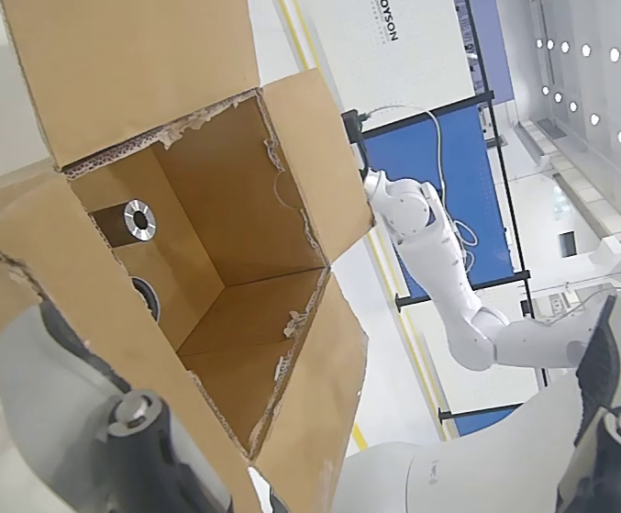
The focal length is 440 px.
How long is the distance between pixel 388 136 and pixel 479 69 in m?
0.767

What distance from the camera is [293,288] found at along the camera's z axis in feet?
1.835

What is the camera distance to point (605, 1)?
5.684 meters

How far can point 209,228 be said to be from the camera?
59.9 centimetres

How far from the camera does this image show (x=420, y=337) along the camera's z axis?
146.94 inches

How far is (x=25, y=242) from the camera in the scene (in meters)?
0.216

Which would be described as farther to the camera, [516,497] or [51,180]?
[516,497]

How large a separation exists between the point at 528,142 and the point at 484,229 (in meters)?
4.336

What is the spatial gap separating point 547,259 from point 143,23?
22.355ft

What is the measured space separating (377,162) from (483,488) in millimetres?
3043

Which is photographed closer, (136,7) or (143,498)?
(143,498)

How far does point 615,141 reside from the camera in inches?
239.22

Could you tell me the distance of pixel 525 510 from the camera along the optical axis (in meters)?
0.428

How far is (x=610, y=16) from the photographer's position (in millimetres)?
5670

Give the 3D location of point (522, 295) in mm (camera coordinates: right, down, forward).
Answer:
(1788, 328, 3484)

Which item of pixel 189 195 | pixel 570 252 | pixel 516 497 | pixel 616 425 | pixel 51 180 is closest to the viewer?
pixel 616 425

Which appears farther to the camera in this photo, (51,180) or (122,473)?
(51,180)

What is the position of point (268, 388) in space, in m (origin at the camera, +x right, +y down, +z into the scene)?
(-0.038, 0.118, 0.398)

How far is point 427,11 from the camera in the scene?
2.731 meters

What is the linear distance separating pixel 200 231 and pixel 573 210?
6.948 meters

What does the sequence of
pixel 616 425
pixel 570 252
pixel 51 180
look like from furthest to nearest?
pixel 570 252, pixel 51 180, pixel 616 425

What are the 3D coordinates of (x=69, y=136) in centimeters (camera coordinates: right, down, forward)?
(-12.1, -6.1, 24.7)

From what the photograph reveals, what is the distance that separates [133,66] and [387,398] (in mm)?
3061
